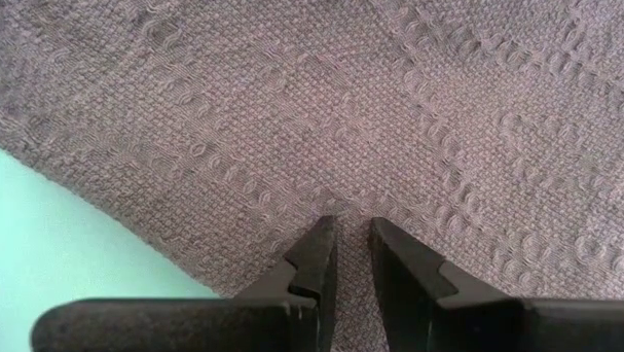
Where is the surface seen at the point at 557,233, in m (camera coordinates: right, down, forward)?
(0.084, 0.019, 0.111)

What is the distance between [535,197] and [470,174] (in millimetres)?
25

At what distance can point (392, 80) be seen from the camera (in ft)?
0.370

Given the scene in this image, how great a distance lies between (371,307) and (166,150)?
80mm

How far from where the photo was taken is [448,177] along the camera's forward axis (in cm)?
11.0

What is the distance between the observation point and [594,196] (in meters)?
0.113

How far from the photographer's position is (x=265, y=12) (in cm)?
10.7

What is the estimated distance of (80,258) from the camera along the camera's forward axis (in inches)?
4.21

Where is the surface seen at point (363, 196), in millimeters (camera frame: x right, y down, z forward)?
(17, 6, 107)

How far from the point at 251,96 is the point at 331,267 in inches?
2.37

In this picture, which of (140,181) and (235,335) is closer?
(235,335)

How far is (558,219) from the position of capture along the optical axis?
0.112 metres

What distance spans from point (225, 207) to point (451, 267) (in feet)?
0.212

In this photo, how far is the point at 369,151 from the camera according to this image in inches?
4.28

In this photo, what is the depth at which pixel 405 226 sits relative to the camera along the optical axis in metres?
0.107

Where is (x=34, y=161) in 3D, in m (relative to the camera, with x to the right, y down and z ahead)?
(-0.078, -0.004, 0.094)

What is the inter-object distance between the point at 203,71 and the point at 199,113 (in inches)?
0.55

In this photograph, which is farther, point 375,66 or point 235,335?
point 375,66

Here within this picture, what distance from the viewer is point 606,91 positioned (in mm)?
118

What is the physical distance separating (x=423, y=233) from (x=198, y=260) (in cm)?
7.0

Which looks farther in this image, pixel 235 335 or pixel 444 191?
pixel 444 191
